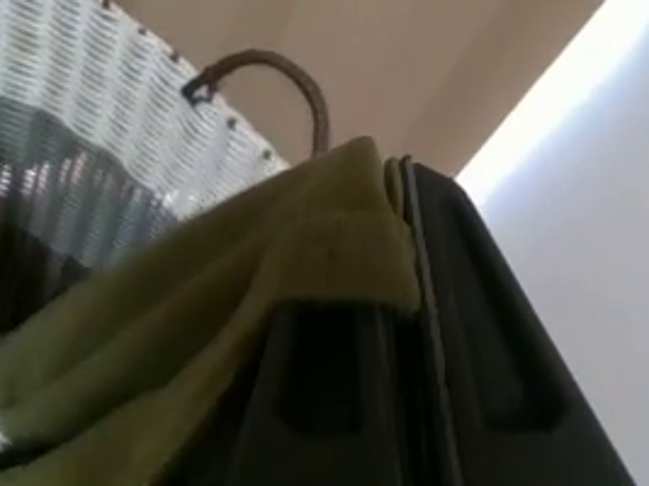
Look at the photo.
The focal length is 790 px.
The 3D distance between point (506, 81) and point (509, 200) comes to 148mm.
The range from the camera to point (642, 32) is 839mm.
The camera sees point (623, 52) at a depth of 859mm.
